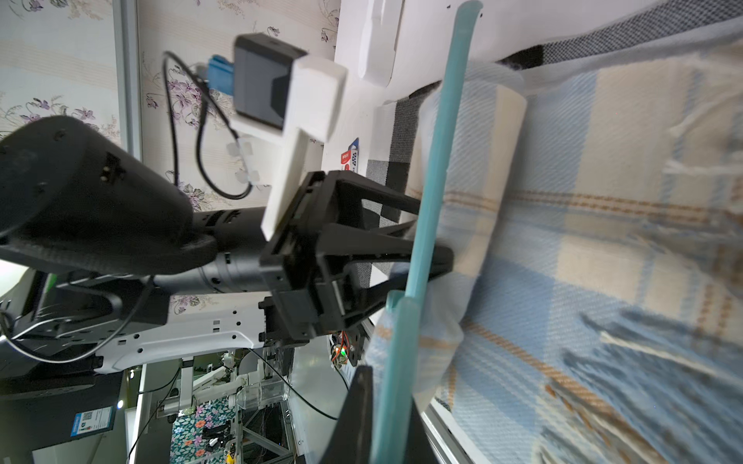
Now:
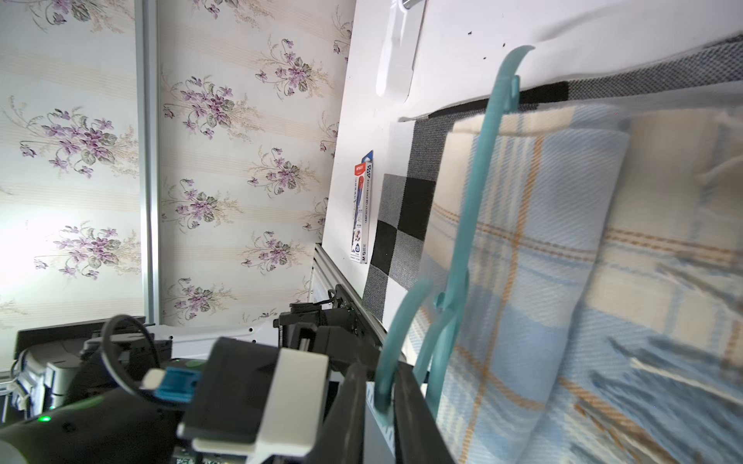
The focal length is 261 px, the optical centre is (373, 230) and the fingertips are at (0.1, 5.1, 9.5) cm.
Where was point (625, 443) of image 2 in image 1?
[594, 424]
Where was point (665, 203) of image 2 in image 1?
[634, 162]
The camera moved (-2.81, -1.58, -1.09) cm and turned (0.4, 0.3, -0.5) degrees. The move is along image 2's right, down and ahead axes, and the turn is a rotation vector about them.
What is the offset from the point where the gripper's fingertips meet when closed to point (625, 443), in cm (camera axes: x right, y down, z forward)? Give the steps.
Same point in image 1: (594, 424)
Lens distortion: small
Corrected for the turn = (594, 424) rotated by (-0.4, -0.3, 0.5) degrees = (591, 428)
Shift in x = 591 - 625 = -34 px
Pixels from centre = 591 - 373 = 218 px
Depth = (focal length × move right - pixels from centre × move ahead) / shift = (261 × (-2.81) - 218 × (-1.09)) / (-34) = (-733.41 - (-237.62)) / (-34) = -495.79 / (-34) = 14.6 cm
Right of the camera ≈ 14.1 cm
Down from the camera ≈ 11.2 cm
Offset = (right, down, depth) - fingertips = (14.1, 11.2, 14.6) - (0.1, 5.1, 9.5) = (14.0, 6.1, 5.1) cm
Is that point where the fingertips would close? no
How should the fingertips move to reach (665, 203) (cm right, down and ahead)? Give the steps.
Same point in image 1: (634, 162)
Lens distortion: small
Corrected for the turn = (634, 162) rotated by (-0.4, -0.3, 0.5) degrees = (631, 167)
Shift in y = 167 - 203 = -36 px
Pixels from centre = 167 - 230 = -63 px
Depth = (focal length × move down - pixels from centre × move ahead) / shift = (261 × (-1.58) - (-63) × (-1.09)) / (-36) = (-412.38 - 68.67) / (-36) = -481.05 / (-36) = 13.4 cm
Right of the camera = (x - centre x) × depth / focal length = (665 - 373) × 13.4 / 261 = 15.0 cm
Down from the camera = (y - centre y) × depth / focal length = (203 - 230) × 13.4 / 261 = -1.4 cm
Offset = (right, down, depth) - fingertips = (15.0, -1.4, 13.4) - (0.1, 5.1, 9.5) = (14.9, -6.5, 3.9) cm
Is that point where the fingertips would close? no
